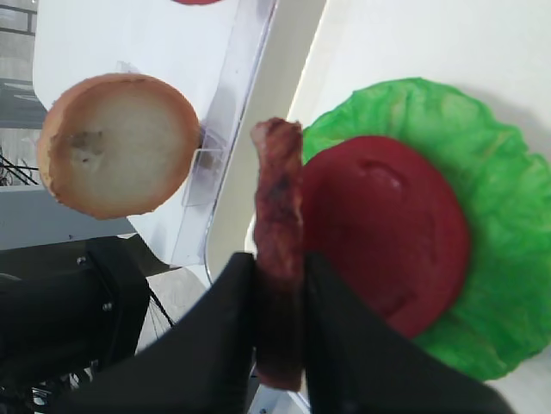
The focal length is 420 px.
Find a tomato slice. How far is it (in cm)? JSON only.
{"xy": [386, 234], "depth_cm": 15.6}
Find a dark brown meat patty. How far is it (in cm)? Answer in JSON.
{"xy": [278, 195], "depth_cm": 10.8}
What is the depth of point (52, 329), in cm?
36.9
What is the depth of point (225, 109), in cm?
27.7
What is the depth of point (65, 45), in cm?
47.4
